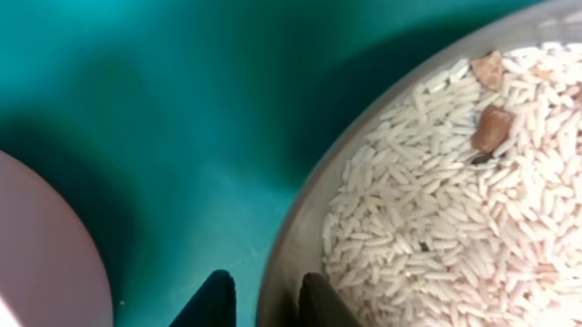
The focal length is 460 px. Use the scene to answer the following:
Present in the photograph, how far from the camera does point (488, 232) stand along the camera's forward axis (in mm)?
112

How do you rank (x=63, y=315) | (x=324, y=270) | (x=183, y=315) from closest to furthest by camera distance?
(x=183, y=315)
(x=63, y=315)
(x=324, y=270)

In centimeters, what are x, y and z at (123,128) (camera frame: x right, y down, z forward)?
(-4.6, -1.0, 12.1)

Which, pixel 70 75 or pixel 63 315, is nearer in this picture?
pixel 63 315

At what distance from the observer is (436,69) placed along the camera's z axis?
10.2 centimetres

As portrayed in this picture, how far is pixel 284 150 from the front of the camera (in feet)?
0.394

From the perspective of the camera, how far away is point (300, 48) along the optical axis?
112mm

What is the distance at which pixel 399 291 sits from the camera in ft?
0.381

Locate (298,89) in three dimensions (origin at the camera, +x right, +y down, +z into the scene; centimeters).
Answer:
(0.2, -1.9, 11.5)

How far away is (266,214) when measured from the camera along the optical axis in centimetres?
12.6

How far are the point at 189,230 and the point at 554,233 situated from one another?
0.092 meters

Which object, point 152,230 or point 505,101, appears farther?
point 152,230

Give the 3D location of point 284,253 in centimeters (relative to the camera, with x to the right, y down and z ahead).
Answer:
(-0.2, 2.1, 11.0)

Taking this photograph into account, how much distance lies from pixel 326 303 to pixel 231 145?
0.182 feet

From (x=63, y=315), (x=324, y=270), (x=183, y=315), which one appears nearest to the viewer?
(x=183, y=315)

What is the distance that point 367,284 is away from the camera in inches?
4.58

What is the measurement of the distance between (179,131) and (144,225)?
1.20 inches

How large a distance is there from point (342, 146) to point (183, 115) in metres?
0.043

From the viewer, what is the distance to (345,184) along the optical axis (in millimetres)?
112

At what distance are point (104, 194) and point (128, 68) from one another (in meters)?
0.037

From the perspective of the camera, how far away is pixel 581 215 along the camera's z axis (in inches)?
4.28

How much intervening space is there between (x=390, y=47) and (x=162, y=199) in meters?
0.073

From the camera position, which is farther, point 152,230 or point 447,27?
point 152,230
